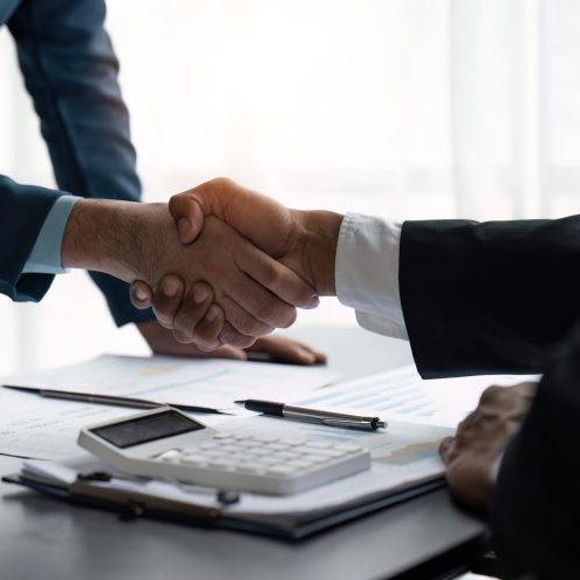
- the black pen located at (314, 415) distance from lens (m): 1.3
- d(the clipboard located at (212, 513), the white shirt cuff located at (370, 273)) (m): 0.4
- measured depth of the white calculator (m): 1.1
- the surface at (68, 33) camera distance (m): 1.9
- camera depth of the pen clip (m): 1.3
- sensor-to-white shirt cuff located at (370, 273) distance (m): 1.4
